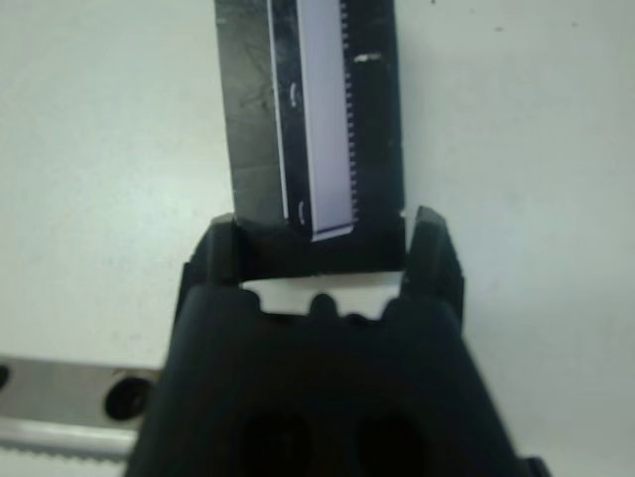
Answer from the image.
quick check: the point at (129, 281) or the point at (383, 122) closer to cam? Tell me briefly.
=> the point at (383, 122)
At what distance from the camera does the point at (595, 408) appear in centimetres? Tell me briefly.
=> Depth: 10.6 cm.
what depth is the point at (49, 95) at
Give it in centimetres. Tell me briefly.
=> The camera is 12.4 cm from the point at (49, 95).
